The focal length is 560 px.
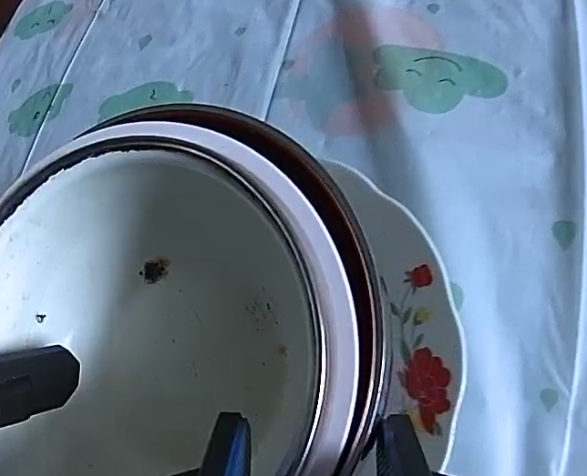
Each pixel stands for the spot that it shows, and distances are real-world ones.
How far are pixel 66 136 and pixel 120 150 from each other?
0.25 meters

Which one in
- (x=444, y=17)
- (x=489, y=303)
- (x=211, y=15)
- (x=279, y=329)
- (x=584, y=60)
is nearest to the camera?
(x=279, y=329)

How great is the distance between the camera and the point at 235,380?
0.523 ft

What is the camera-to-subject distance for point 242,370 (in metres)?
0.16

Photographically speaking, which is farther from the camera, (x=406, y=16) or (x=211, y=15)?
(x=211, y=15)

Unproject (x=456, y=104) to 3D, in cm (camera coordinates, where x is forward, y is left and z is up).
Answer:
(26.2, -7.9, 6.7)

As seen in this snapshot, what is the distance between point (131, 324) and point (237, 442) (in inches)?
3.08

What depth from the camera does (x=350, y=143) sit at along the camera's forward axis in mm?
276

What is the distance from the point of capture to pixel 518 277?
220mm

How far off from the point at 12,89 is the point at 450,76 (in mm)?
349

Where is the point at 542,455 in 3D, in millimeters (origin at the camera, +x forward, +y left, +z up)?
(189, -97, -83)

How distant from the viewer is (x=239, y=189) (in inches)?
5.10

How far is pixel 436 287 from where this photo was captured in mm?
187

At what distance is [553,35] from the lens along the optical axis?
0.858ft

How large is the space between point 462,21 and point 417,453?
254 mm

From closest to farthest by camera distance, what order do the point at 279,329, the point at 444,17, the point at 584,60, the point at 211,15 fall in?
the point at 279,329
the point at 584,60
the point at 444,17
the point at 211,15

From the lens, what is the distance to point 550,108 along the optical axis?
246mm

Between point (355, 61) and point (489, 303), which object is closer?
point (489, 303)

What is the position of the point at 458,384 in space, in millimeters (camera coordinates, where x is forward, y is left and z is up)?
(169, -53, -46)

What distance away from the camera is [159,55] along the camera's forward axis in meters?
0.36

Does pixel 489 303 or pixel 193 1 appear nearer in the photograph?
pixel 489 303

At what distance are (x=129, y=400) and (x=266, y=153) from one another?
88 millimetres

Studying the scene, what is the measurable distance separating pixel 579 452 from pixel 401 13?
0.24 m
